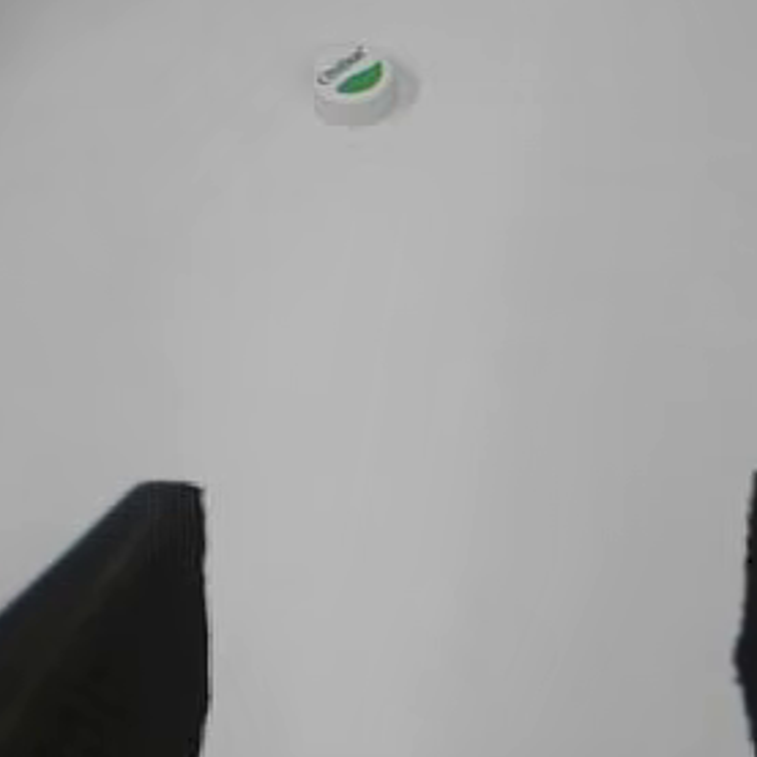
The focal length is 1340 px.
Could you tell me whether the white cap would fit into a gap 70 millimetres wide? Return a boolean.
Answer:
True
